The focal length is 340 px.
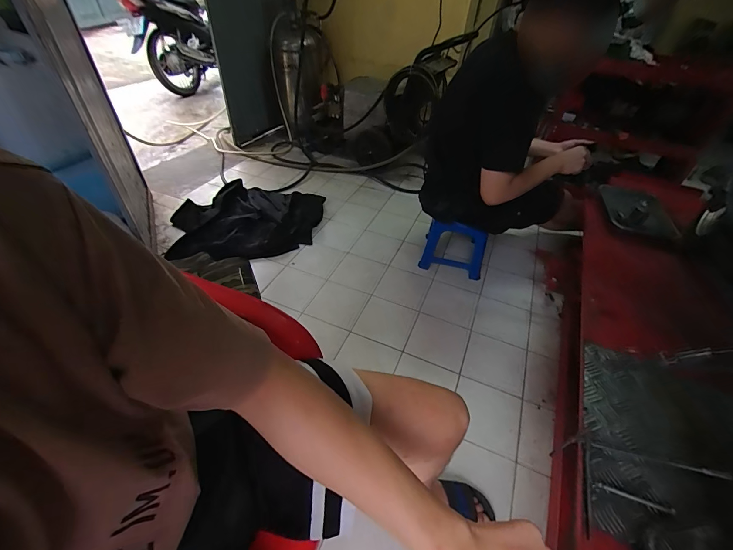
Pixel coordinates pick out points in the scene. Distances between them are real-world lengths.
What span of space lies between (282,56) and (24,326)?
2.462 metres

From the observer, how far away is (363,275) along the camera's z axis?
1.410 m

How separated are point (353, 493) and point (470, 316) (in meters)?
1.059

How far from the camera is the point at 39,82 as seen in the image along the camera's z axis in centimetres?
102.6

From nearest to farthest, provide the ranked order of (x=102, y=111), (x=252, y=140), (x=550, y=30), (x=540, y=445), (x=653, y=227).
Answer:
(x=540, y=445), (x=550, y=30), (x=653, y=227), (x=102, y=111), (x=252, y=140)

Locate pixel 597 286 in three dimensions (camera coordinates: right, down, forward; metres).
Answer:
(0.665, 0.033, 0.966)

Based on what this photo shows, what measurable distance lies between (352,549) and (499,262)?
1197mm

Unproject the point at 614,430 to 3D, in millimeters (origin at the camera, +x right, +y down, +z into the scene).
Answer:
(492, 310, 667)

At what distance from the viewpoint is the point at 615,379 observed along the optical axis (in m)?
0.765

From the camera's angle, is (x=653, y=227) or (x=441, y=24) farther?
(x=441, y=24)

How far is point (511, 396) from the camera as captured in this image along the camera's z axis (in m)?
1.055

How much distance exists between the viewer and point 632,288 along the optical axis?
960 mm

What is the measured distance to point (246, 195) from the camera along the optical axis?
5.614ft

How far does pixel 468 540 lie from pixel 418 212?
157.3 centimetres

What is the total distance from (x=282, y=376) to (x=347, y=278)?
1081 millimetres

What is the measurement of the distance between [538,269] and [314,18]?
195.5 cm

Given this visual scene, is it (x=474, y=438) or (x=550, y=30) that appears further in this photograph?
(x=550, y=30)

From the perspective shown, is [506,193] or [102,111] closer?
[506,193]

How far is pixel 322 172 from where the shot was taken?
6.742 ft

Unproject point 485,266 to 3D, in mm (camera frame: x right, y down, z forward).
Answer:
(529, -36, 1495)

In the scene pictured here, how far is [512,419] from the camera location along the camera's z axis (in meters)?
0.998

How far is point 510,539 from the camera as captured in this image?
309 mm

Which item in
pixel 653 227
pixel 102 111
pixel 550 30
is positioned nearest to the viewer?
pixel 550 30
